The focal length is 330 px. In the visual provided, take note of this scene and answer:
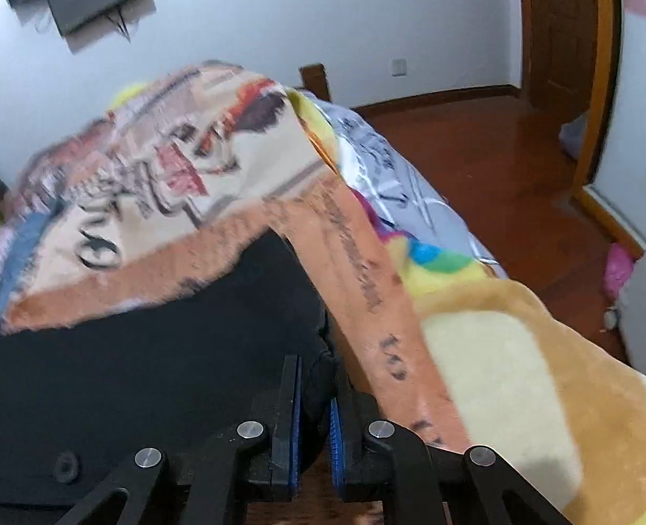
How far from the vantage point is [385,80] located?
1512 mm

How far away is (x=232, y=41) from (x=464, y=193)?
115.9cm

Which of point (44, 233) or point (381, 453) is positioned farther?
point (44, 233)

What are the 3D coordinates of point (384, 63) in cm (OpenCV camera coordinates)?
(32.1, -102.6, 144.1)

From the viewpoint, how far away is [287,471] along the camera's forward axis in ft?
0.204

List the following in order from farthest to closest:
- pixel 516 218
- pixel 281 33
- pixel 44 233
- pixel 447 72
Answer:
1. pixel 447 72
2. pixel 281 33
3. pixel 516 218
4. pixel 44 233

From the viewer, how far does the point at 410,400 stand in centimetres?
14.8

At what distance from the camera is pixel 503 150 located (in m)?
1.298

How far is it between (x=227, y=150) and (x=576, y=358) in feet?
1.321

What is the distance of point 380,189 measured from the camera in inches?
12.60

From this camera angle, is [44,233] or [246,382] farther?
[44,233]

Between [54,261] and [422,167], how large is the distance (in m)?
1.289

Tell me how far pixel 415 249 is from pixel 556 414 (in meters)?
0.159

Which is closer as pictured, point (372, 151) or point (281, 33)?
point (372, 151)

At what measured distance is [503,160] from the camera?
1.247 m

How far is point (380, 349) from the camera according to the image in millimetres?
172

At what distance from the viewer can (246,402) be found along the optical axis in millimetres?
160

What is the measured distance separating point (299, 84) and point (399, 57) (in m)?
0.548

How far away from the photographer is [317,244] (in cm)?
24.9

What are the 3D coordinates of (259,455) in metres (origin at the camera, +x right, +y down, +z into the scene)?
(-0.015, 0.046, 0.068)

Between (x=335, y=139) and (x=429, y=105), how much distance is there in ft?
5.356

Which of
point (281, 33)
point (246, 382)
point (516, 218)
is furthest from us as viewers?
point (281, 33)

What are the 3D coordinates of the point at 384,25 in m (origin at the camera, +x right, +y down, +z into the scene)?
(0.311, -1.171, 1.283)
